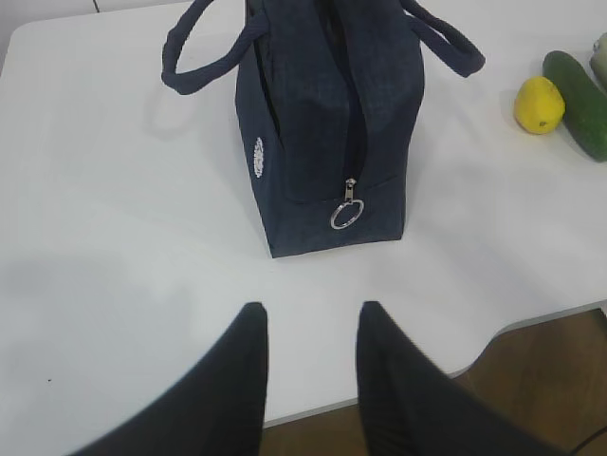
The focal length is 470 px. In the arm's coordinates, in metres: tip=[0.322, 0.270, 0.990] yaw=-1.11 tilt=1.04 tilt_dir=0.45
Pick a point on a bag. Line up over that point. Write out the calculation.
Bag: at (322, 123)
Spot straight below the gripper: below the image
Offset right in the image ≈ 0.011 m
Offset up in the image ≈ 0.187 m
Image right, in the arm's axes = (cos(yaw), sin(yaw)) = (cos(-1.11), sin(-1.11)) = (0.445, -0.896)
Image up, in the arm's axes = (-sin(yaw), cos(yaw)) = (0.896, 0.445)
Move = offset right × image right + offset up × image up = 0.011 × (0.445, -0.896) + 0.187 × (0.896, 0.445) = (0.172, 0.073) m
New position = tip + move = (0.322, 0.270) + (0.172, 0.073) = (0.494, 0.343) m
Distance to move = √(0.172² + 0.073²) = 0.187 m
Lined up to begin with (within 0.02 m)? 0.187 ≥ 0.02, so no
